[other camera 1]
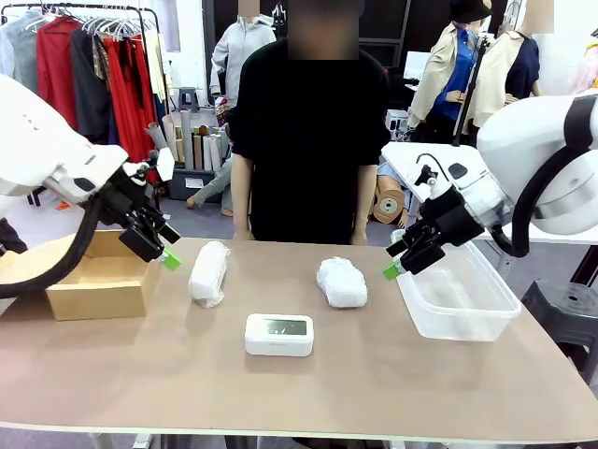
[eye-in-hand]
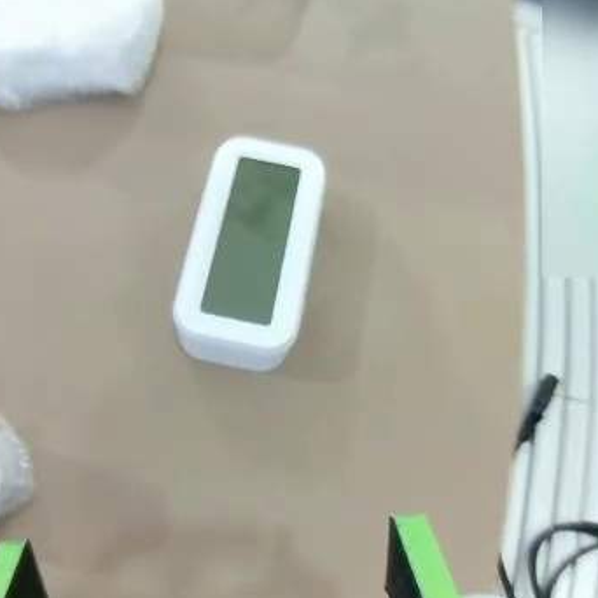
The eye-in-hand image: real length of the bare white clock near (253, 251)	141 mm
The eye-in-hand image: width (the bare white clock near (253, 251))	69 mm
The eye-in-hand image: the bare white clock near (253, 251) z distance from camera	360 mm
